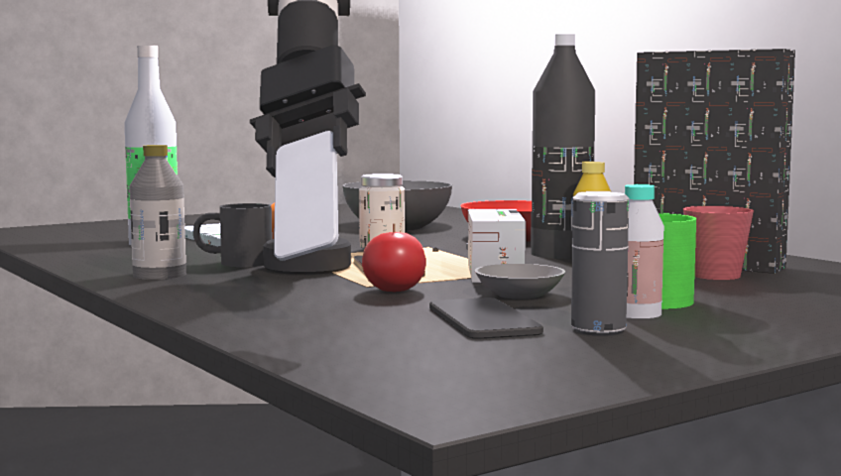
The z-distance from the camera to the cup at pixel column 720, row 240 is 4.4 ft.
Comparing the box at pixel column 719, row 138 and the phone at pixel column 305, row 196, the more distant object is the box.
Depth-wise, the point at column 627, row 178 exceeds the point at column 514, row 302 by 2.0 ft.
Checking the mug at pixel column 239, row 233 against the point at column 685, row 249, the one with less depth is the point at column 685, row 249.
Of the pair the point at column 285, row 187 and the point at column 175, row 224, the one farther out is the point at column 175, row 224.
